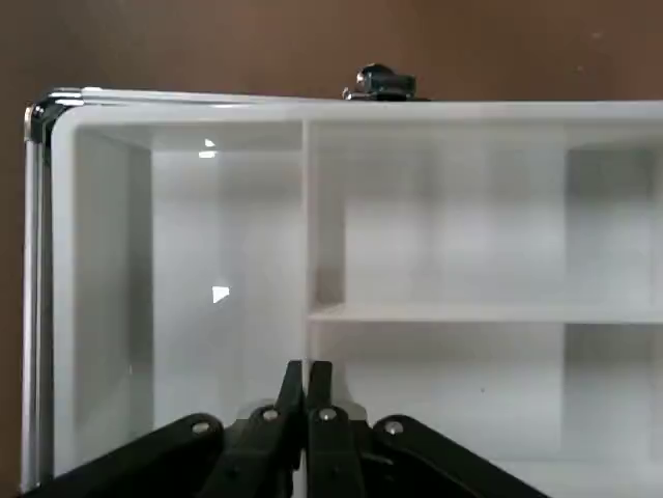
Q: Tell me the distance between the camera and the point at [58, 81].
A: about 24.6 cm
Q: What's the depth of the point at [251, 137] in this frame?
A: about 15.2 cm
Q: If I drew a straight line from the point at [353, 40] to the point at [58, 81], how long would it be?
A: about 18.7 cm
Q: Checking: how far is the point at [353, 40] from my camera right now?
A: about 26.2 cm
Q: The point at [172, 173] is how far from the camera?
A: about 16.6 cm
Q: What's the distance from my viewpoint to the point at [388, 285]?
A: about 16.5 cm
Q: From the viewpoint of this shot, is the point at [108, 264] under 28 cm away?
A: yep
